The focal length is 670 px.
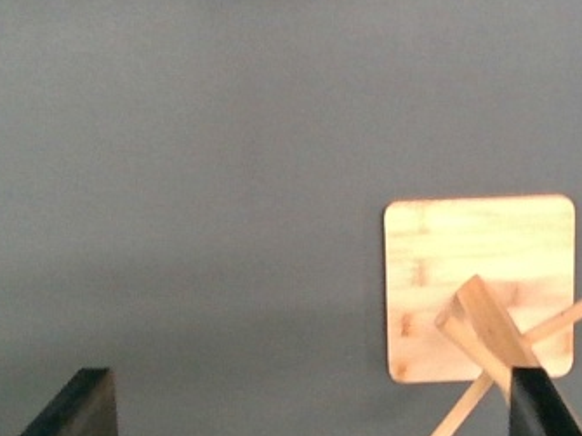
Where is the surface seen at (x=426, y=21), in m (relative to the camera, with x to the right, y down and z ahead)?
(0.111, -0.161, 0.534)

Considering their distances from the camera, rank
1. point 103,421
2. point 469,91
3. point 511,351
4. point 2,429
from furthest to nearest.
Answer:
1. point 2,429
2. point 469,91
3. point 511,351
4. point 103,421

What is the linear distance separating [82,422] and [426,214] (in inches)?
17.60

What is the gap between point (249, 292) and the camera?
1.958ft

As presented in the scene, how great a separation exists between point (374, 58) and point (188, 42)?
15.4cm

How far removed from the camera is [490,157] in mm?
554

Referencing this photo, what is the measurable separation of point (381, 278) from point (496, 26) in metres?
0.234

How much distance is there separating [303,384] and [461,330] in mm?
296

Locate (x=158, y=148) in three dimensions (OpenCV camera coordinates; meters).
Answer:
(-0.110, -0.059, 0.575)

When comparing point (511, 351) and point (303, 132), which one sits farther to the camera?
point (303, 132)

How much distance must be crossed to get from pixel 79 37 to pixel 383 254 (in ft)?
1.028

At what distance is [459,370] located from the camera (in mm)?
587

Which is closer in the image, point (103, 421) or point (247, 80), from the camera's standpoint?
point (103, 421)

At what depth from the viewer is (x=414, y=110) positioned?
551mm

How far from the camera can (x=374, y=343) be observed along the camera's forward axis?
0.599 meters

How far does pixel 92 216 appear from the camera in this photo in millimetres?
593

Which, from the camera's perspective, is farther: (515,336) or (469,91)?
(469,91)

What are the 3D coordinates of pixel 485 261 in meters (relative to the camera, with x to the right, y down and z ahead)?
(0.165, 0.036, 0.563)

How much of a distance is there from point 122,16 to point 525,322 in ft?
1.396

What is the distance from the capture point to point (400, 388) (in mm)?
607

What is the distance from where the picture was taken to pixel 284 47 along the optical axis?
1.797 feet

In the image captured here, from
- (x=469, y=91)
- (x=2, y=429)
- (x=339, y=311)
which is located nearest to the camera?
(x=469, y=91)

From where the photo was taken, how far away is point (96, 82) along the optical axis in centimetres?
56.6
